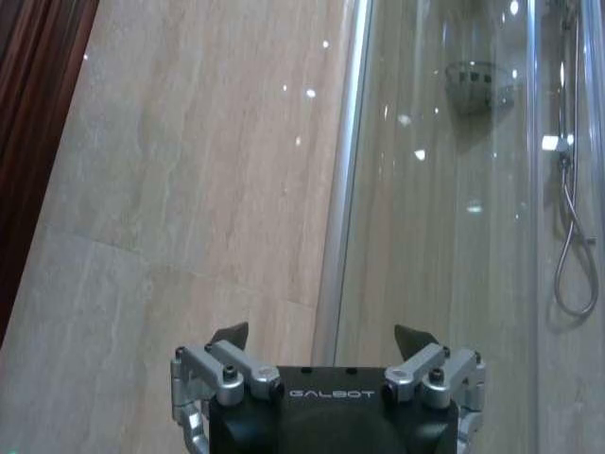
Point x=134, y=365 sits 0.38 metres from the camera.
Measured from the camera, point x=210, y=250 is 0.46 metres away.
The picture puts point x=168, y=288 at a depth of 0.41 metres.
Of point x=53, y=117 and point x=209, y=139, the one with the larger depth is point x=209, y=139.
